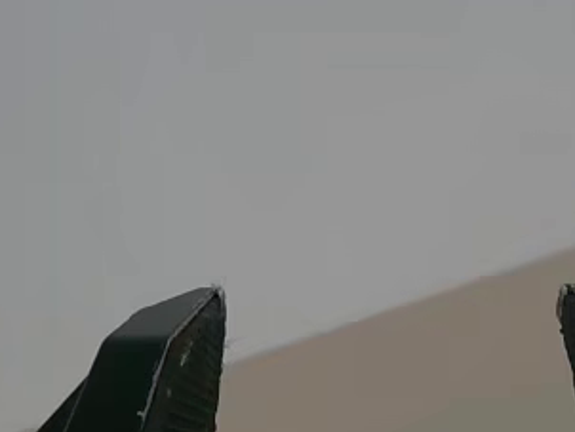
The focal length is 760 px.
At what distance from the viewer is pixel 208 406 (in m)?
0.09

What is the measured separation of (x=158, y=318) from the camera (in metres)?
0.08

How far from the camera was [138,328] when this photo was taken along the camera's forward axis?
8.0 cm

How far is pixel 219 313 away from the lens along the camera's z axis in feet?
0.33
